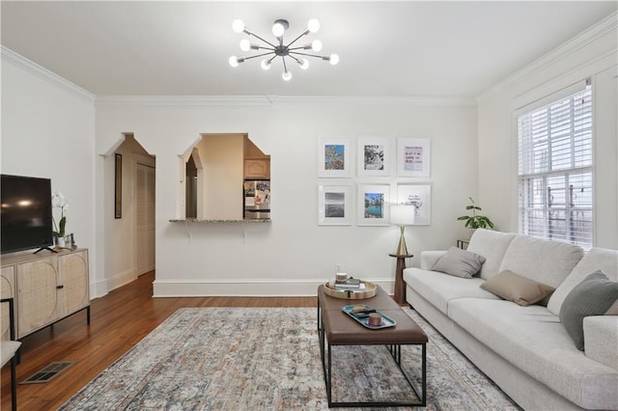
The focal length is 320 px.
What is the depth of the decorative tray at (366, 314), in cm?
221.5
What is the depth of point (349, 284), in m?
2.861
